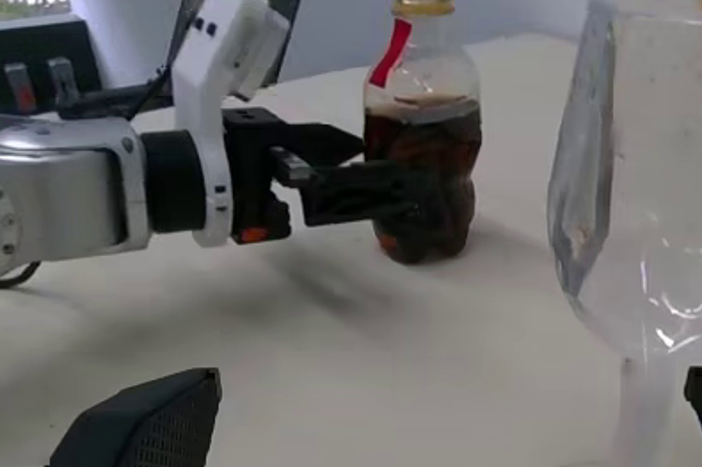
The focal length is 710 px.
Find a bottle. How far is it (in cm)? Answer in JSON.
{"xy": [420, 91], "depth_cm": 37.1}
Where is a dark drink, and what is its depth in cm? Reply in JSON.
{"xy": [429, 132], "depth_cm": 37.5}
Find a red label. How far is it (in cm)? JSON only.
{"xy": [400, 34], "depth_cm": 37.2}
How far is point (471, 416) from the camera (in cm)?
30.4
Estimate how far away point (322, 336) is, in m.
0.357
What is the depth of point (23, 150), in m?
0.293
